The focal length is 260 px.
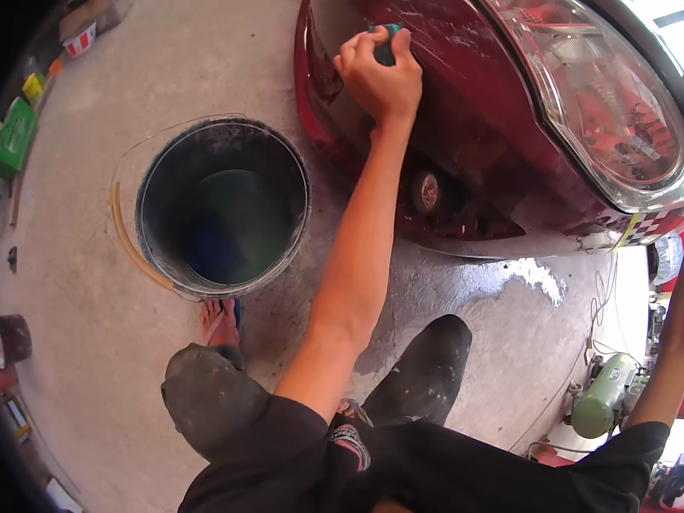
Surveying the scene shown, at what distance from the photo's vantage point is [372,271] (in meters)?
0.297

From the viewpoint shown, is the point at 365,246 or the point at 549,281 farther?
the point at 549,281

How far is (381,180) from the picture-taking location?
276mm

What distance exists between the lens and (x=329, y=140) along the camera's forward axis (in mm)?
542

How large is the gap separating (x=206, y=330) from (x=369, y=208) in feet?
1.818

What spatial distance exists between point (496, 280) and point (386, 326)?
1.879 ft

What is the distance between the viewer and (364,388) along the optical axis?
0.763 metres

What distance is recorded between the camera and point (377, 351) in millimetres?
796

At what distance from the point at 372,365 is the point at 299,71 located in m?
0.889

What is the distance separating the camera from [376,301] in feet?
1.026

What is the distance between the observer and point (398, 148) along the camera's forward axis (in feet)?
0.896

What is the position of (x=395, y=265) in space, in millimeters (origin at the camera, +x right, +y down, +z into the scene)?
(172, 28, 835)

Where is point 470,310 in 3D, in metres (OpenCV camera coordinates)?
(0.494, 0.209, 0.923)

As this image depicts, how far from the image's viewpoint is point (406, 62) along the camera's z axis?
0.232 metres

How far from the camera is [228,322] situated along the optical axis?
62.7 cm

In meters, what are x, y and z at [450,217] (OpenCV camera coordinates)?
(0.196, -0.073, 0.447)

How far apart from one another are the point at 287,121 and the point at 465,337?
812 mm

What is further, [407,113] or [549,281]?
[549,281]

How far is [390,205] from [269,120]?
647 mm

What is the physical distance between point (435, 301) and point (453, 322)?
0.301 m

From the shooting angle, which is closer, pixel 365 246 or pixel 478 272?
pixel 365 246

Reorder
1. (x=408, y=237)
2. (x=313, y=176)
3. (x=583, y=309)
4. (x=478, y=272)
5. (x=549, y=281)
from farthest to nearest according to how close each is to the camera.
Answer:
(x=583, y=309) → (x=549, y=281) → (x=478, y=272) → (x=313, y=176) → (x=408, y=237)

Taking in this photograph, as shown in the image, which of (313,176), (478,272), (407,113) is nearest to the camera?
(407,113)
